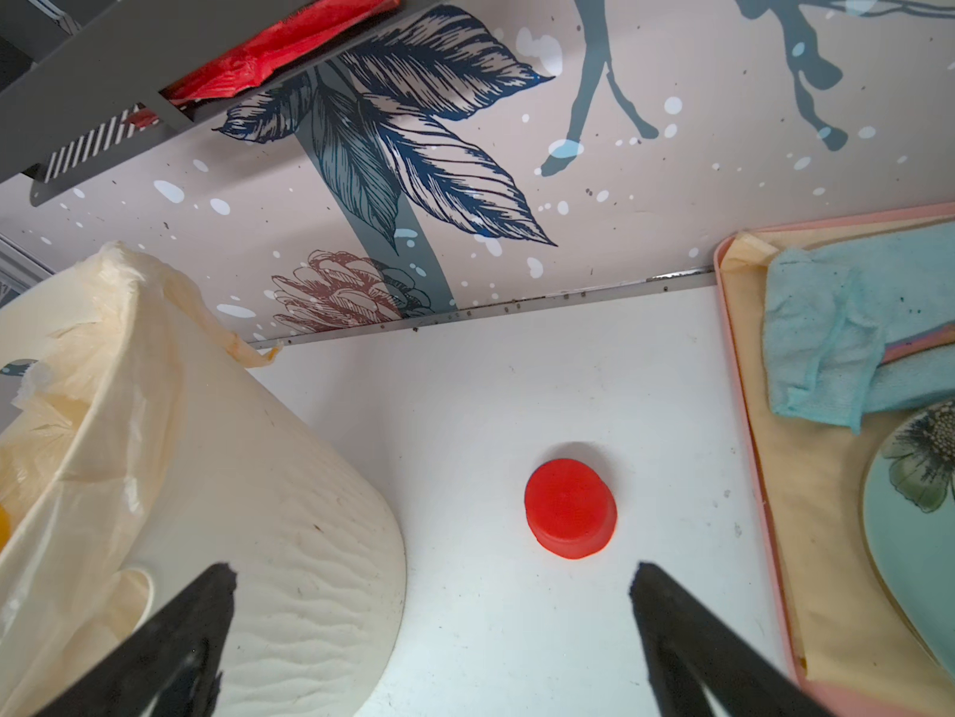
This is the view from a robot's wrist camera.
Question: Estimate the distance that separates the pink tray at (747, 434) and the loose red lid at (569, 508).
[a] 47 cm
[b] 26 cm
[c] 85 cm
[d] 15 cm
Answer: d

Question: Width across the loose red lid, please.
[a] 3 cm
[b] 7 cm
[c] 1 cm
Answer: b

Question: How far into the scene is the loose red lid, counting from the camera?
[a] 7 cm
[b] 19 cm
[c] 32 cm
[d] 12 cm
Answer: c

